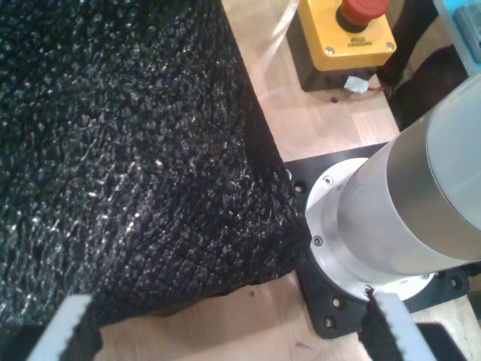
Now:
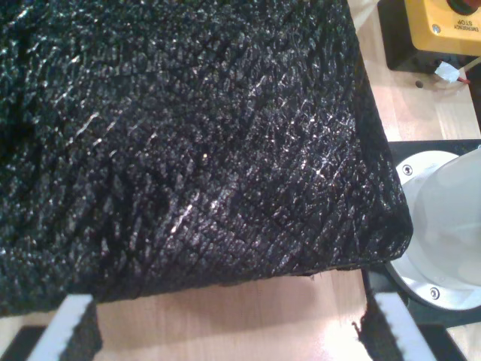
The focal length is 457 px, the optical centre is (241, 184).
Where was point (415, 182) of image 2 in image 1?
[336, 190]
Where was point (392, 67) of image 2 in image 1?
[306, 88]
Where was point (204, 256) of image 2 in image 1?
[113, 293]
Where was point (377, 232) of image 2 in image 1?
[275, 246]
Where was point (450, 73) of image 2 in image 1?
[359, 85]
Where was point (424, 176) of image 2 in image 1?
[343, 183]
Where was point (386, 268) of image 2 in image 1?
[319, 273]
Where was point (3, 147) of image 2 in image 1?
out of view
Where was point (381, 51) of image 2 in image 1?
[294, 76]
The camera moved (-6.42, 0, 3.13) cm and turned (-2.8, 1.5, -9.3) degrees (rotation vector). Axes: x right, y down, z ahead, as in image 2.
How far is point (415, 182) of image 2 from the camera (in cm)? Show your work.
In image 1: (336, 190)
Lens distortion: small
Without the rotation = (336, 190) rotated by (2.8, -1.5, 9.3) degrees = (323, 182)
Parallax in x = 323 - 415 = -92 px
Pixels from centre = 323 - 241 = 82 px
Depth = (focal length · move right - pixels from centre · move ahead) / parallax = (457 · (-6.42) - 82 · 3.13) / (-92) = (-2933.94 - 256.66) / (-92) = -3190.6 / (-92) = 34.7 cm
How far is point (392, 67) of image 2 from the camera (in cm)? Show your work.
In image 1: (306, 88)
Lens distortion: small
Without the rotation = (306, 88) rotated by (2.8, -1.5, 9.3) degrees = (311, 76)
Parallax in x = 311 - 392 = -81 px
Pixels from centre = 311 - 241 = 70 px
Depth = (focal length · move right - pixels from centre · move ahead) / parallax = (457 · (-6.42) - 70 · 3.13) / (-81) = (-2933.94 - 219.1) / (-81) = -3153.04 / (-81) = 38.9 cm
